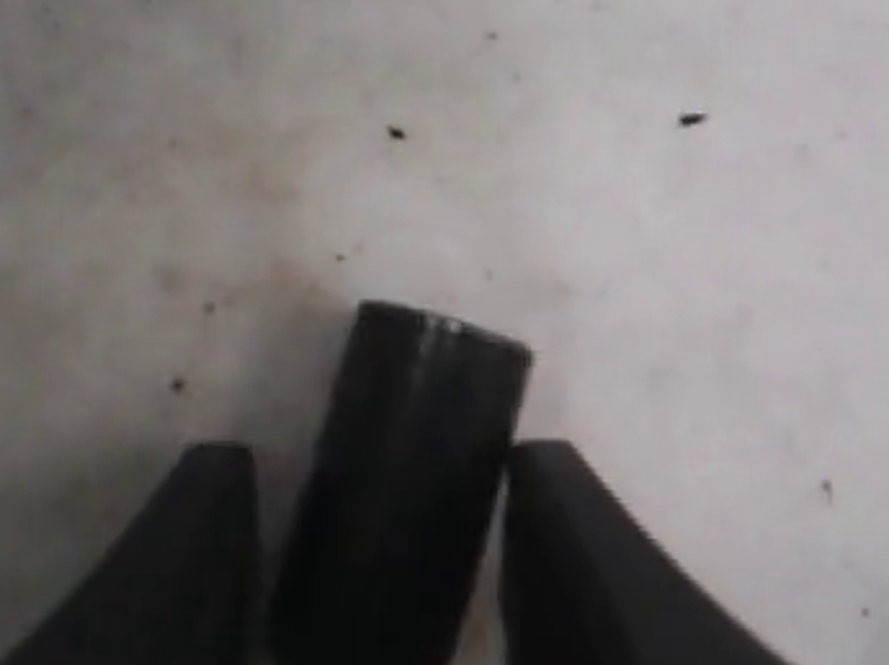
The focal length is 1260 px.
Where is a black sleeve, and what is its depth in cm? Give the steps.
Position in the image: (405, 532)
Edge pixels: (307, 480), (485, 534)
Apparent size = √((485 − 307)² + (534 − 480)²) = 186 px
True size ≈ 1.7 cm
Depth = focal length × true size / apparent size = 1260 × 1.7 / 186 = 11.5 cm
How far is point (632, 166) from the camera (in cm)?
13.6
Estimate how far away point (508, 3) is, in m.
0.13
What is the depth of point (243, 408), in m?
0.12
